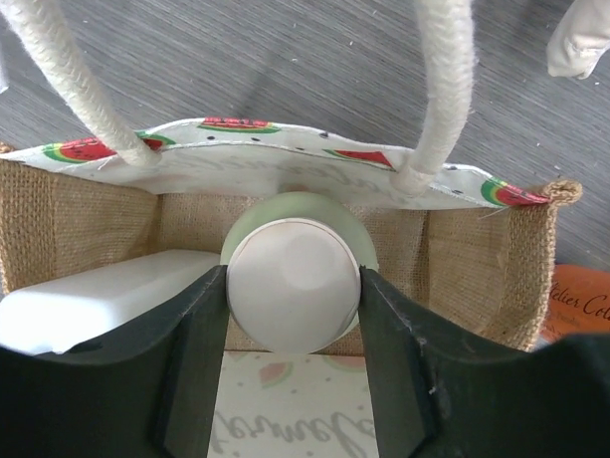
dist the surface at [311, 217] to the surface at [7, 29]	30.8 centimeters
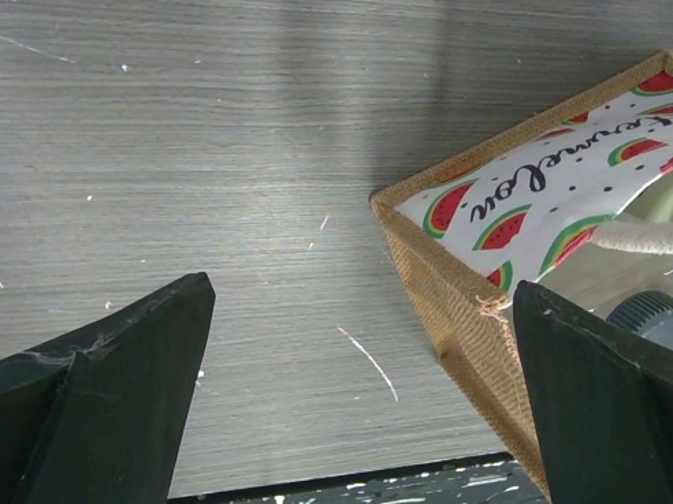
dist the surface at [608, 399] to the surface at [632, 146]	17.2 centimeters
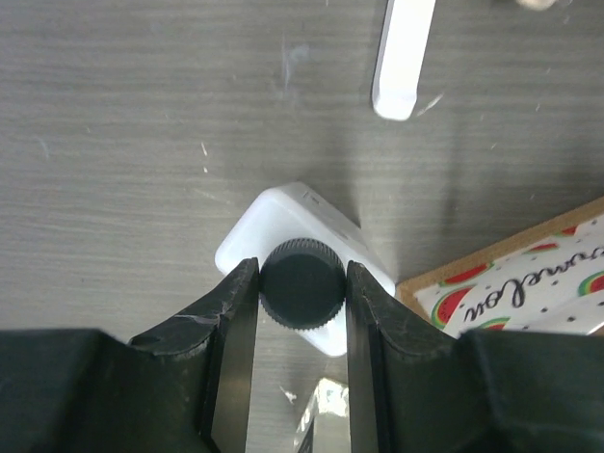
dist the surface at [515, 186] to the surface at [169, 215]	29.5 centimeters
